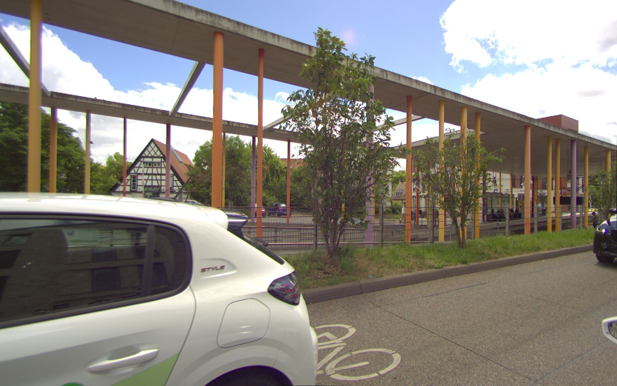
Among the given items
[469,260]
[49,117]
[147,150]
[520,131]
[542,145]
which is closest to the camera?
[469,260]

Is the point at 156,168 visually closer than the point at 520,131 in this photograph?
No

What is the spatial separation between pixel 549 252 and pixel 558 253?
266 millimetres

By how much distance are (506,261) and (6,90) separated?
70.8 ft

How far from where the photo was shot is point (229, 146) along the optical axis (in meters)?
28.6

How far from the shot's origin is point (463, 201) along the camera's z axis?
27.2 feet

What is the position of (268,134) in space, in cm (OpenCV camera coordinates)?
(-318, -436, 2349)

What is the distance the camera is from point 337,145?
6.26 metres

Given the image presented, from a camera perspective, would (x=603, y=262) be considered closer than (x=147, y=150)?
Yes

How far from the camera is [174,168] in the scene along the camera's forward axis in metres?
54.8

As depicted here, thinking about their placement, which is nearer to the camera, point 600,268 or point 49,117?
point 600,268

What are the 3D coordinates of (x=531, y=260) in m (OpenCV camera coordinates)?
(5.20, 1.48, 7.45)

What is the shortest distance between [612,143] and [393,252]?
28.1m

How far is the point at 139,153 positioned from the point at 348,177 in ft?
189

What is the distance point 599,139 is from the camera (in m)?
22.7

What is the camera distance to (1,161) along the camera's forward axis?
23.3 m

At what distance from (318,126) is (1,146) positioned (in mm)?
27842

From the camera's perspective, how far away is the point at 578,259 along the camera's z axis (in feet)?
25.3

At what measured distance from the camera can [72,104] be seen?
1696 centimetres

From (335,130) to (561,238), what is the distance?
8.69 metres

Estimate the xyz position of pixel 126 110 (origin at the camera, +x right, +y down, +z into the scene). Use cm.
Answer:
(-1056, -464, 1809)

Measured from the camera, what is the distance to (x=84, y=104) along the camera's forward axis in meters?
17.2

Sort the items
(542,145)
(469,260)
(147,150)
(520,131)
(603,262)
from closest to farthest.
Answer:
(469,260), (603,262), (520,131), (542,145), (147,150)
